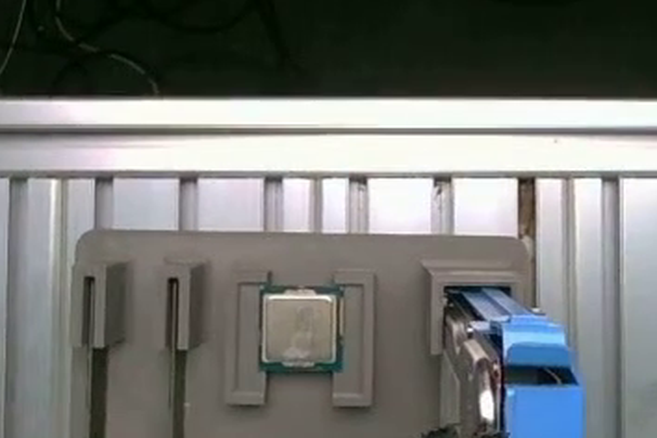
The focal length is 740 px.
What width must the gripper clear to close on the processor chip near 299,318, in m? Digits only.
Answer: 0.035
